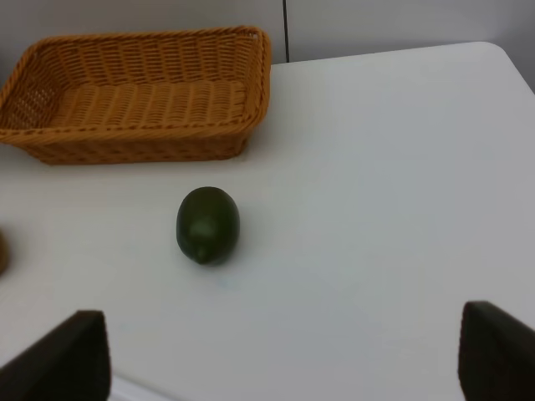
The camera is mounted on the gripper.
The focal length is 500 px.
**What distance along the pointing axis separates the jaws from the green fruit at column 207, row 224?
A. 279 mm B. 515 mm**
A

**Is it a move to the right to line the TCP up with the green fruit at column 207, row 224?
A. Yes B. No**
B

